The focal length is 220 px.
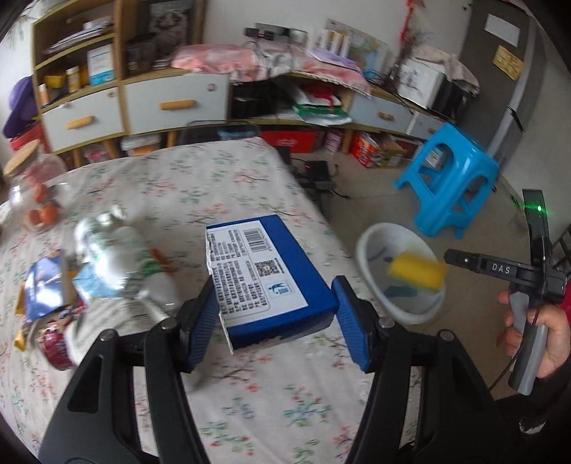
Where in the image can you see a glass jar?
(35, 192)

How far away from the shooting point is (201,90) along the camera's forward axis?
593 millimetres

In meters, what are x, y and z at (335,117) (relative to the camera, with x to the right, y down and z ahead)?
(0.218, -0.490, 0.846)

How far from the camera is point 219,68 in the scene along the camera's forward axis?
0.565m

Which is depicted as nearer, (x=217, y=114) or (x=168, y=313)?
(x=168, y=313)

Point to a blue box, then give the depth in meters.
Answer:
(263, 279), 0.111 meters

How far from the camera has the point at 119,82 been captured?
1.450ft

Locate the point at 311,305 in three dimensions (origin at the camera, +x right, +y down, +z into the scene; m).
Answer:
(0.013, 0.035, 0.101)

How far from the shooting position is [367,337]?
0.069 m

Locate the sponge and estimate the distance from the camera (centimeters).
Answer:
(416, 271), 27.4 centimeters

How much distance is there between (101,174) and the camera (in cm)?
29.1

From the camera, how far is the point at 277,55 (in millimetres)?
638

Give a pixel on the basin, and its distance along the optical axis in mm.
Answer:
[367,243], 331 mm

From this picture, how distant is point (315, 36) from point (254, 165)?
881 mm

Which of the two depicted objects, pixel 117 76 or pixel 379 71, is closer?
pixel 117 76

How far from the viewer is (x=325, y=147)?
3.730 feet

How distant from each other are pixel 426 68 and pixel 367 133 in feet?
1.961

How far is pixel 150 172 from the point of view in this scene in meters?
0.323

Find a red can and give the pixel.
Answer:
(54, 347)

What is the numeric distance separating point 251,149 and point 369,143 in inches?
33.29

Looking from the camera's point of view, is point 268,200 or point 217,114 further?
point 217,114

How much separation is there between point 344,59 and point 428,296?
3.259ft
